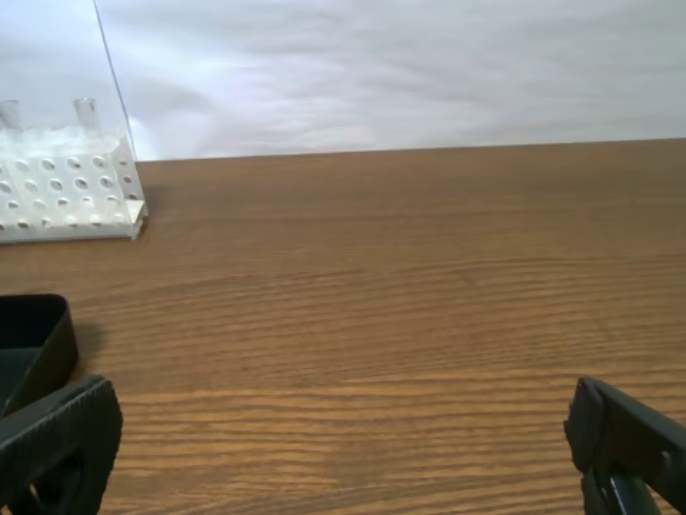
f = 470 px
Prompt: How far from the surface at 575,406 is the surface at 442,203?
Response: 416 millimetres.

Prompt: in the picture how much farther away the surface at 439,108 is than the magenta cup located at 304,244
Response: Not in frame.

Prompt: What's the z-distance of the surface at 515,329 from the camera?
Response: 341 millimetres.

